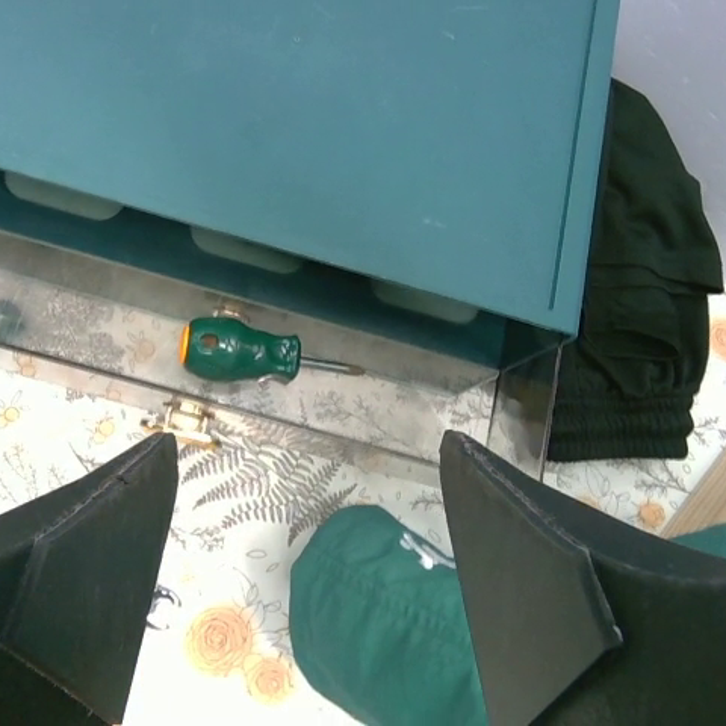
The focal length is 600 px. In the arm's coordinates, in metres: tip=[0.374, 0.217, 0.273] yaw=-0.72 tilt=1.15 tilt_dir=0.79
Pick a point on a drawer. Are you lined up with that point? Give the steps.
Drawer: pixel (415, 159)
Spot straight below the gripper: (257, 501)
Error right in the image ~ 0.063 m
Error up in the image ~ 0.154 m
Image right, in the arm's axes = (cos(yaw), sin(yaw)) = (cos(-0.72), sin(-0.72)) = (0.752, -0.659)
Image up, in the arm's axes = (-sin(yaw), cos(yaw)) = (0.659, 0.752)
Move = error right * image right + error up * image up = 0.063 * (0.752, -0.659) + 0.154 * (0.659, 0.752) = (0.149, 0.074) m
New position = tip + move = (0.374, 0.217) + (0.149, 0.074) = (0.523, 0.291) m
Length of the move = sqrt(0.149**2 + 0.074**2) = 0.166 m
Lined up (within 0.02 m)? 0.166 >= 0.02, so no
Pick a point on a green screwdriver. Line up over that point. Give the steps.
Green screwdriver: pixel (220, 348)
Spot straight below the gripper: (257, 501)
Error right in the image ~ -0.026 m
Error up in the image ~ 0.066 m
Image right, in the arm's axes = (cos(yaw), sin(yaw)) = (cos(-0.72), sin(-0.72)) = (0.752, -0.659)
Image up, in the arm's axes = (-sin(yaw), cos(yaw)) = (0.659, 0.752)
Move = error right * image right + error up * image up = -0.026 * (0.752, -0.659) + 0.066 * (0.659, 0.752) = (0.024, 0.067) m
New position = tip + move = (0.374, 0.217) + (0.024, 0.067) = (0.398, 0.284) m
Length of the move = sqrt(0.024**2 + 0.067**2) = 0.071 m
Lined up before moving (within 0.02 m)? 0.071 >= 0.02, so no
